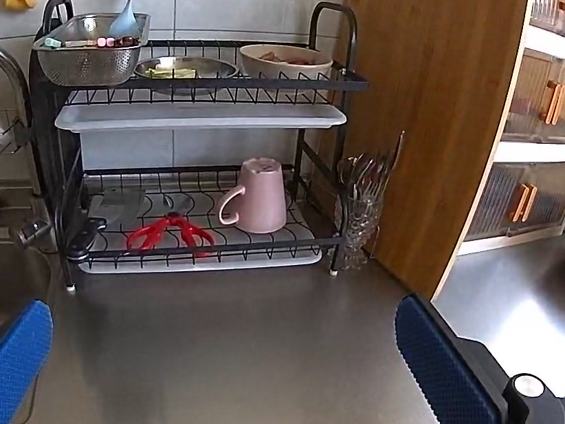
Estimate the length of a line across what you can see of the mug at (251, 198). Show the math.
Real span ≈ 11.4 cm
Edges: (251, 158), (251, 232)
Span in pixels = 232 - 158 = 74 px
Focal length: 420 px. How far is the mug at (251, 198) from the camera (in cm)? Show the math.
Depth = focal length · real span / span in pixels = 420 · 11.4 / 74 = 64.7 cm
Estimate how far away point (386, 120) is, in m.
0.63
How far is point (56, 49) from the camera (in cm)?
37.0
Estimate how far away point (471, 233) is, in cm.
67.0
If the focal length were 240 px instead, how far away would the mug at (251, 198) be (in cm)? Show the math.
Depth = focal length · real span / span in pixels = 240 · 11.4 / 74 = 37.0 cm
